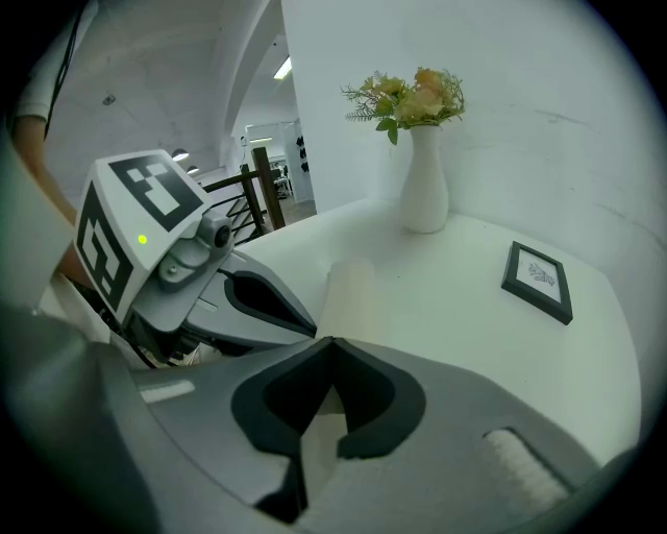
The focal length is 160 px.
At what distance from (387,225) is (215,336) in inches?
14.08

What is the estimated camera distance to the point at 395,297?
179 mm

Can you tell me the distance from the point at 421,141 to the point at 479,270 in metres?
0.229

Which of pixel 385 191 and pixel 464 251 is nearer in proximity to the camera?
pixel 464 251

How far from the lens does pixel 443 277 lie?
0.189m

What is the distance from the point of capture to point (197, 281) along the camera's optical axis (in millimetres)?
84

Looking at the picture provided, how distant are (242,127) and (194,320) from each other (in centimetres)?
462.6

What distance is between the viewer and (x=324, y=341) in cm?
10.2

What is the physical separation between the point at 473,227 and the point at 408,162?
0.891ft

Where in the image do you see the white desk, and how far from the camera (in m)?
[449,314], 0.145 m

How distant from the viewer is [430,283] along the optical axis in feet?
0.611

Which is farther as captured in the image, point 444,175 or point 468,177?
point 444,175

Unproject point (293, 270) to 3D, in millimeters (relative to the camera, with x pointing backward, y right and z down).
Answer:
(-258, -68, 12)

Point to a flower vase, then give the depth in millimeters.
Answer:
(425, 192), 247 millimeters

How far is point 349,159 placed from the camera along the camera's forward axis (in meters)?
0.565

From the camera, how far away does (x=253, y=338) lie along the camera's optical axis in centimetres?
9.0

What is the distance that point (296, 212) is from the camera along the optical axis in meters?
3.632

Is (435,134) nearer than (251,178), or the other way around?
(435,134)

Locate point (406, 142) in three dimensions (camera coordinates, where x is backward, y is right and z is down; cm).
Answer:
(-37.1, 21.3, -35.5)

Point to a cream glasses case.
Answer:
(347, 296)
